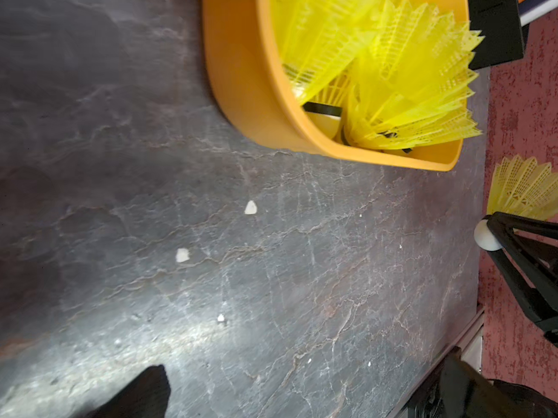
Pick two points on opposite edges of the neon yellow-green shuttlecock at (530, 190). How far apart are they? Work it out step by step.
Physical size ≈ 4.9 cm
Edge pixels: (527, 216), (535, 158)
Size in the image = sqrt((535 - 527)^2 + (216 - 158)^2) = 59 px
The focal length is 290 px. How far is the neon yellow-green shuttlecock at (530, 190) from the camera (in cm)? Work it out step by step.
Depth = focal length * physical size / size in the image = 290 * 4.9 / 59 = 24.1 cm
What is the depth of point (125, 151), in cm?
12.9
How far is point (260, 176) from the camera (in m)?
0.184
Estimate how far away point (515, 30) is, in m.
0.337
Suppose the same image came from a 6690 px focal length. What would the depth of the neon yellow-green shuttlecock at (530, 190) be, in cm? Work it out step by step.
Depth = focal length * physical size / size in the image = 6690 * 4.9 / 59 = 555.6 cm
